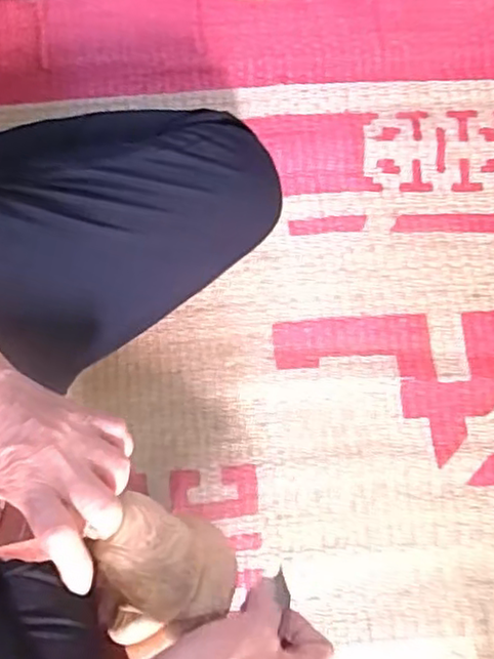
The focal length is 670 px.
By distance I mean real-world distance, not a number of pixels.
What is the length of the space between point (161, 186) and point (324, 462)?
0.282 metres

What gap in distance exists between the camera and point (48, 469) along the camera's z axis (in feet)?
1.245

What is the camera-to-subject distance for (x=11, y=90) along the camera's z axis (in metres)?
0.600

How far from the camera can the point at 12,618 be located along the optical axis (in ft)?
1.529

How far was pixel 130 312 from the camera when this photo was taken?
19.39 inches

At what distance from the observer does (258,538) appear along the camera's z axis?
0.588 meters

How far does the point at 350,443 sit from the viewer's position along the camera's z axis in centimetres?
61.4

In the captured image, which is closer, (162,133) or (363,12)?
(162,133)

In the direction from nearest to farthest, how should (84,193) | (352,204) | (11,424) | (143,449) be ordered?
(11,424) → (84,193) → (143,449) → (352,204)

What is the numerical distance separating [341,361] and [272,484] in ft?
0.411

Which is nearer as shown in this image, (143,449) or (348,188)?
(143,449)

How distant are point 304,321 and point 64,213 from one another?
257 mm

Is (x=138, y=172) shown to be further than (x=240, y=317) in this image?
No

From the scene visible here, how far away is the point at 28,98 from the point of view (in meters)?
0.602

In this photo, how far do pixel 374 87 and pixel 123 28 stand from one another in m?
0.250

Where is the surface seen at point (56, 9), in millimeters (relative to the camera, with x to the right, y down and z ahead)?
(-186, -313, 621)

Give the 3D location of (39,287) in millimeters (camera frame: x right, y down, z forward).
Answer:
(-147, -30, 454)

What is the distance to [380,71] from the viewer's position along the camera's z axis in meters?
0.667

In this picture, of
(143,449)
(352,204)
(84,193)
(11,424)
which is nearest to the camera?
(11,424)

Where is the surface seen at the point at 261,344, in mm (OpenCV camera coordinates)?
(10, 13, 617)

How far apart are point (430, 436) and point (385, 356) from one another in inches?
3.07

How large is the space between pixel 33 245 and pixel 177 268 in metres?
0.108

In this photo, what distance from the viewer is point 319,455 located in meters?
0.608
